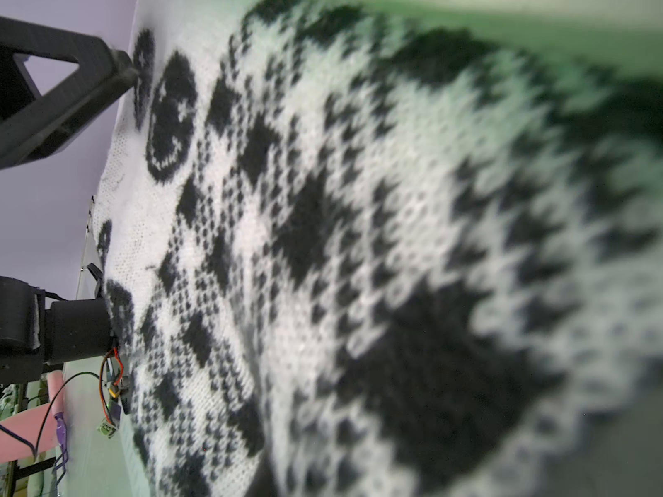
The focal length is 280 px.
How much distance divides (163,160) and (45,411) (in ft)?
2.307

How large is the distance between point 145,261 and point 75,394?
19.57 inches

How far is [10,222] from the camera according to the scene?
452 millimetres

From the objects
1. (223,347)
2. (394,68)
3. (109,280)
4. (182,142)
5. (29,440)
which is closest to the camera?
(394,68)

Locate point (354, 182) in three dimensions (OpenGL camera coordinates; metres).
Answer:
(0.005, 0.015, -0.068)

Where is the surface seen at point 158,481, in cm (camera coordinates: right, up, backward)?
(-11.7, -14.7, -18.1)

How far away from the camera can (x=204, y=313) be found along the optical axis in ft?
0.460

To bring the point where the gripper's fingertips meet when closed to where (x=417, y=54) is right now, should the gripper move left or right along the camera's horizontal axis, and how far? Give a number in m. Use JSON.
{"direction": "right", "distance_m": 0.025}

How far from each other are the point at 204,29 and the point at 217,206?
88mm

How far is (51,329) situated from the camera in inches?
10.46

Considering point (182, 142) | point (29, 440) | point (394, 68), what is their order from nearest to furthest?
1. point (394, 68)
2. point (182, 142)
3. point (29, 440)

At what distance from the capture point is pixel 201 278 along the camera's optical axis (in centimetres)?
14.1

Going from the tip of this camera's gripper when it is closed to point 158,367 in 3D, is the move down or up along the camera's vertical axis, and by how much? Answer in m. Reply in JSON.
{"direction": "down", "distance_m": 0.025}

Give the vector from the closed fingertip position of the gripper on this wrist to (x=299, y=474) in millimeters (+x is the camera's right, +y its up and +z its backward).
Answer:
(-1, 5, 36)

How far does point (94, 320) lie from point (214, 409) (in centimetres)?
25.6

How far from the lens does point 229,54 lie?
0.119 meters

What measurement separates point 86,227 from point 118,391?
0.414m

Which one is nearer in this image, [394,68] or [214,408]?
[394,68]

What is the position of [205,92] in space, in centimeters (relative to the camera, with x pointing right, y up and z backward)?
(-6.2, 7.2, -13.2)

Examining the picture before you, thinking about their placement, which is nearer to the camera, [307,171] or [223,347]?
[307,171]

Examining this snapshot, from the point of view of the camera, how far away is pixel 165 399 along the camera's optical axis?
175 mm

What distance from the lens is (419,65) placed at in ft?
0.202

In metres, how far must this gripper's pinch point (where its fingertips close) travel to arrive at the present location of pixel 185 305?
0.100

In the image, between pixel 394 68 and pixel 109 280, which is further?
pixel 109 280

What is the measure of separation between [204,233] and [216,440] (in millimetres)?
100

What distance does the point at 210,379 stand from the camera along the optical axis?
136 millimetres

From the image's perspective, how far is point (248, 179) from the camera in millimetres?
100
